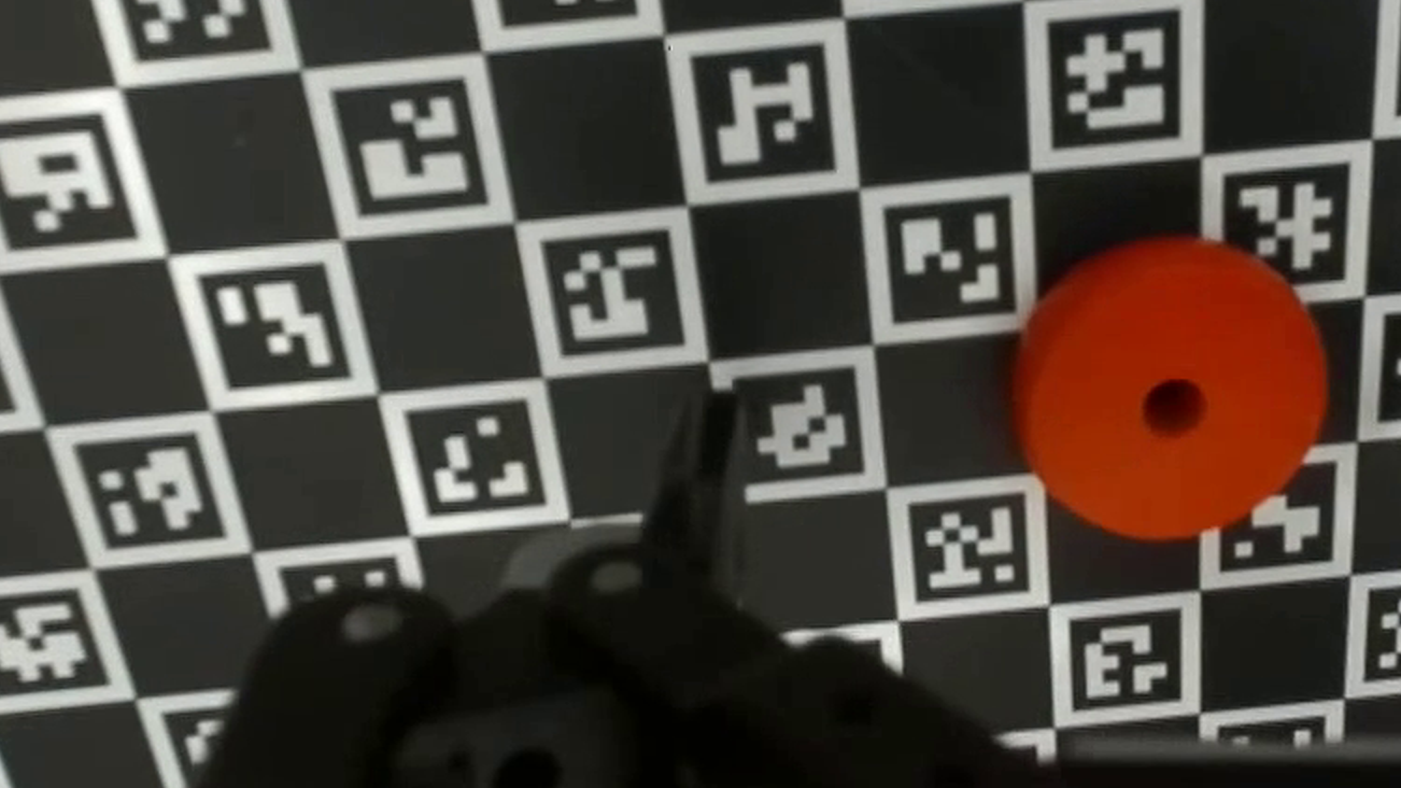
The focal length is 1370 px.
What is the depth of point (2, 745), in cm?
18.0
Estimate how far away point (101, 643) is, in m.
0.175
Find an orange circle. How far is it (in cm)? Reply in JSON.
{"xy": [1131, 376], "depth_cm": 15.8}
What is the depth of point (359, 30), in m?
0.149
